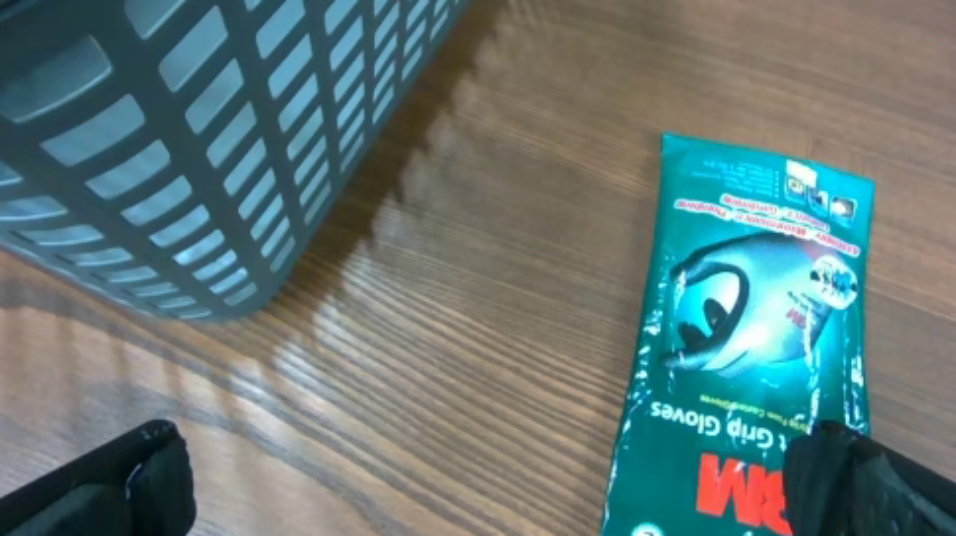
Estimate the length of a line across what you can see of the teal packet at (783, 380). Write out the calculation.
True size ≈ 12.9 cm
Edges: (636, 357), (866, 394)
Apparent size = √((866 − 636)² + (394 − 357)²) = 233 px
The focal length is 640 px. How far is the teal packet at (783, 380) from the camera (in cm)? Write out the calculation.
Depth = focal length × true size ÷ apparent size = 640 × 12.9 ÷ 233 = 35.4 cm
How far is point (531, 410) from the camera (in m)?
0.353
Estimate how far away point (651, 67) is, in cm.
47.0
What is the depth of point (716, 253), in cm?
38.1
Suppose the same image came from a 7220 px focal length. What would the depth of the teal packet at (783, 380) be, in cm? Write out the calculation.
Depth = focal length × true size ÷ apparent size = 7220 × 12.9 ÷ 233 = 399.7 cm
